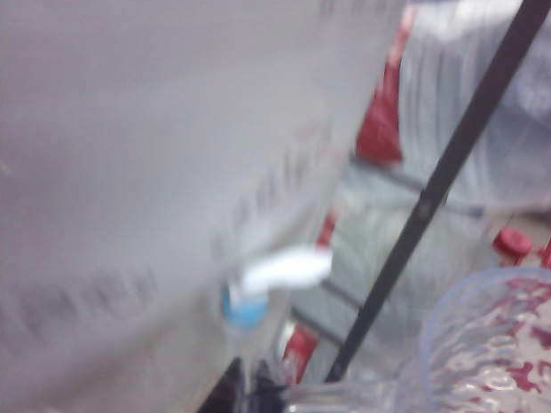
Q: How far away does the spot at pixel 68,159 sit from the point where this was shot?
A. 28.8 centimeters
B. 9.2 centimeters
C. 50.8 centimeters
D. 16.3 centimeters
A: B
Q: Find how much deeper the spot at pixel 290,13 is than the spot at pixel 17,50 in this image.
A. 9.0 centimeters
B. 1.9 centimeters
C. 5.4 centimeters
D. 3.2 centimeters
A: C
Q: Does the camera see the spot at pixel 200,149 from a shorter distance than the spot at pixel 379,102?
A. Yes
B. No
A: A
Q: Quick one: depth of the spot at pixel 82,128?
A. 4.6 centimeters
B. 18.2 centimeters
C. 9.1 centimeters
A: C
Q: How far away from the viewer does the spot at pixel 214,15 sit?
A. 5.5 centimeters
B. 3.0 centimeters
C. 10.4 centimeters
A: C
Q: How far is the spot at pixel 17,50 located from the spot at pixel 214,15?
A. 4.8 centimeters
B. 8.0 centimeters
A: A
